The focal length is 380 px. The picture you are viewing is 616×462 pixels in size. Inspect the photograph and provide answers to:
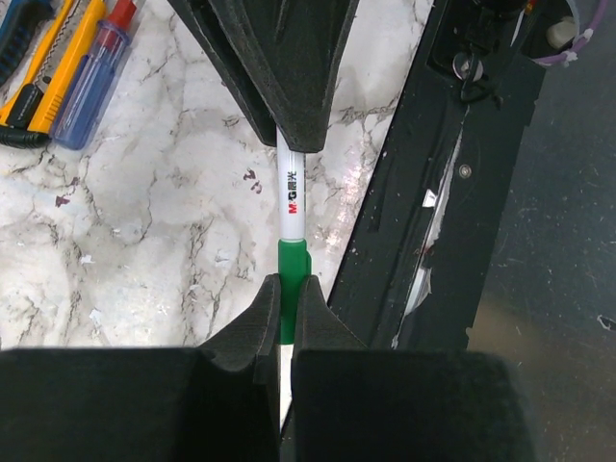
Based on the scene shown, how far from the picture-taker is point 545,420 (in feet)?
1.058

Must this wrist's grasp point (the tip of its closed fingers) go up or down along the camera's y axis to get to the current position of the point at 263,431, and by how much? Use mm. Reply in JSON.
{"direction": "down", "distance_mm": 20}

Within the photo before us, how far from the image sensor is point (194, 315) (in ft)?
0.909

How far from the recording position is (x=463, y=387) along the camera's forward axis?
0.032 meters

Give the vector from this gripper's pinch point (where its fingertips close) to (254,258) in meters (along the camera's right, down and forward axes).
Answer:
(-0.037, -0.001, 0.142)

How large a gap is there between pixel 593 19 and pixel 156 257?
480mm

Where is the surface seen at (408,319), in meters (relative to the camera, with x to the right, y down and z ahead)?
(0.079, 0.068, 0.307)

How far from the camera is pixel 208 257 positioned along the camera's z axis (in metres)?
0.284

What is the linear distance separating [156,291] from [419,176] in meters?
0.232

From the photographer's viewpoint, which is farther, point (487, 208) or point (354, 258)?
point (487, 208)

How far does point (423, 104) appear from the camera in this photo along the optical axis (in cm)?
33.6

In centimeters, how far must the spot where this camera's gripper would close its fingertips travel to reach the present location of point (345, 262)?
16.0

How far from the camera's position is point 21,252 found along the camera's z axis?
25.9cm

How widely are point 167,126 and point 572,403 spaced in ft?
1.360

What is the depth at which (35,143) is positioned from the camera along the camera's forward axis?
25.9 cm

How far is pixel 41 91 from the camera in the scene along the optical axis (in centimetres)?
26.0

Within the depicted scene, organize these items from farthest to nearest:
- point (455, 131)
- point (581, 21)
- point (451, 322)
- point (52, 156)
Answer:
1. point (581, 21)
2. point (455, 131)
3. point (451, 322)
4. point (52, 156)

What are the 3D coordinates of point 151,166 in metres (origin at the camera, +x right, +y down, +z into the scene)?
(-0.120, -0.052, 0.283)

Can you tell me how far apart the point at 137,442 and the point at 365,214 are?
0.956ft

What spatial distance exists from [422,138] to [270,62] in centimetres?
24.9

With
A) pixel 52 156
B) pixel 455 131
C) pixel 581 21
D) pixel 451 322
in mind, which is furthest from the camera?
pixel 581 21

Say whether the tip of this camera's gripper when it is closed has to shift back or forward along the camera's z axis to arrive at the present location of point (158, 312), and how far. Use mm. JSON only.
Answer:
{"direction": "forward", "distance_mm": 123}

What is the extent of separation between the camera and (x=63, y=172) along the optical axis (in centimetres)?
27.0

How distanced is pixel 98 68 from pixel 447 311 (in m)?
0.327

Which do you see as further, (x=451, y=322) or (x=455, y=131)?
(x=455, y=131)

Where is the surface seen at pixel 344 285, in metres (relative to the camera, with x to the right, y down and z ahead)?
(0.026, 0.040, 0.302)

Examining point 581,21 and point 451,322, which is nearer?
point 451,322
